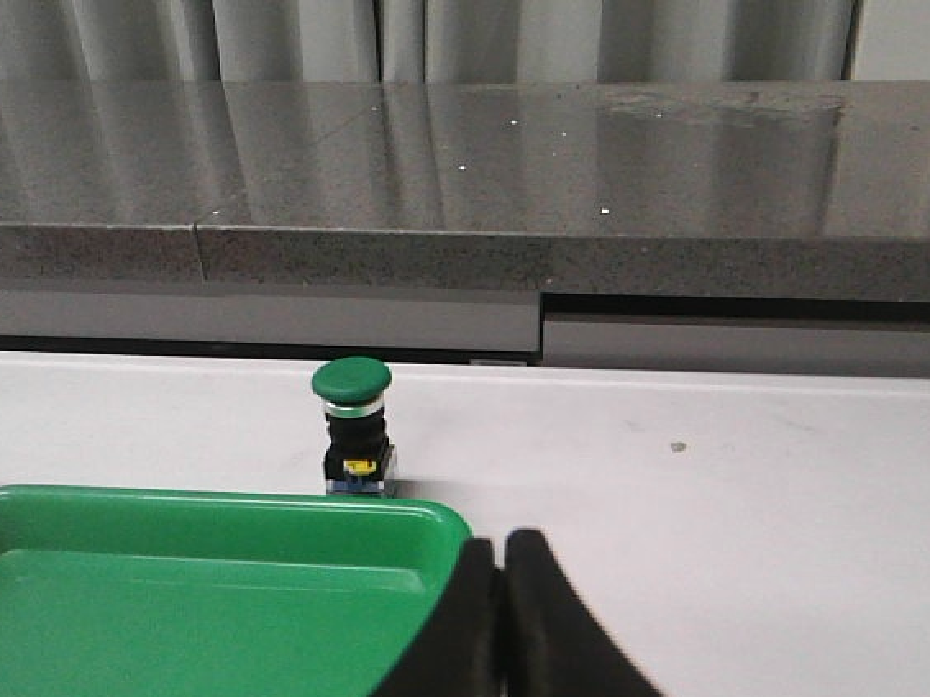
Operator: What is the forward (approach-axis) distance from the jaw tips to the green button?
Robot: It's 252 millimeters.
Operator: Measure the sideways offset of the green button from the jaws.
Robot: About 73 millimeters left.
